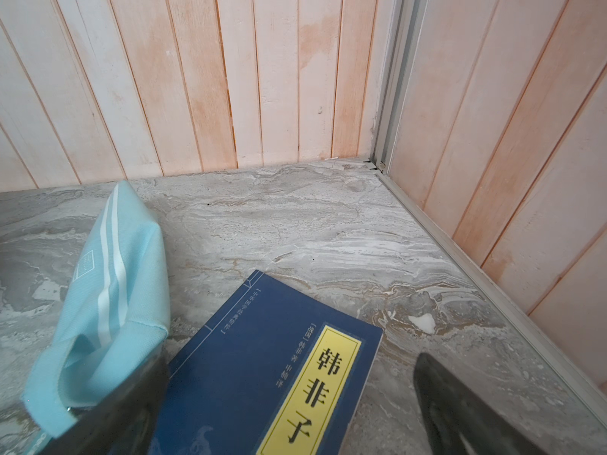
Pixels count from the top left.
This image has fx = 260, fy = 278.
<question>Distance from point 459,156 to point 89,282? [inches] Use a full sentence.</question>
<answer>The segment joining point 89,282 and point 459,156 has a length of 17.1 inches.</answer>
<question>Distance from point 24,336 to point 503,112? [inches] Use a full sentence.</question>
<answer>The segment joining point 503,112 and point 24,336 has a length of 20.2 inches.</answer>
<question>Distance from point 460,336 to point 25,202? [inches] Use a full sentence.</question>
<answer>The segment joining point 25,202 and point 460,336 has a length of 22.4 inches.</answer>
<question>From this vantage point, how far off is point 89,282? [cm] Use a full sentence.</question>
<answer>Point 89,282 sits 19.5 centimetres from the camera.</answer>
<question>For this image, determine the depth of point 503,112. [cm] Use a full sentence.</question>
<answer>Point 503,112 lies at roughly 29.3 centimetres from the camera.</answer>
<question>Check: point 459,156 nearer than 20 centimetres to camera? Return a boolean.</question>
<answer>false</answer>
